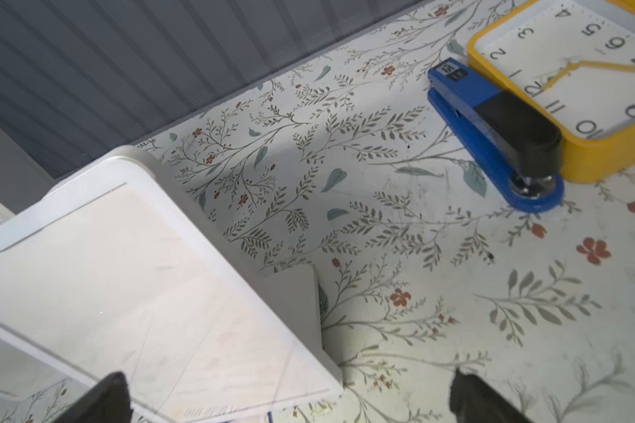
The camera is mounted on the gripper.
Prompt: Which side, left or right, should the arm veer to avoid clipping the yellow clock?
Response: left

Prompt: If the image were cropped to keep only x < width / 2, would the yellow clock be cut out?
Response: yes

